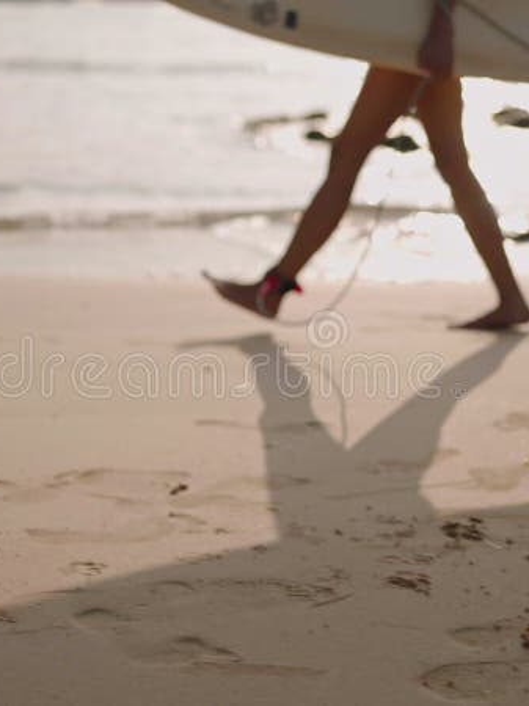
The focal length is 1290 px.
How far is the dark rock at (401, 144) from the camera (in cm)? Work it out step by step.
Opposite edges: (384, 138), (420, 148)
Actual span ≈ 33.9 cm
Span in pixels = √((420 − 384)² + (148 − 138)²) = 37 px
Distance = focal length × actual span ÷ span in pixels = 1290 × 33.9 ÷ 37 = 1181.9 cm
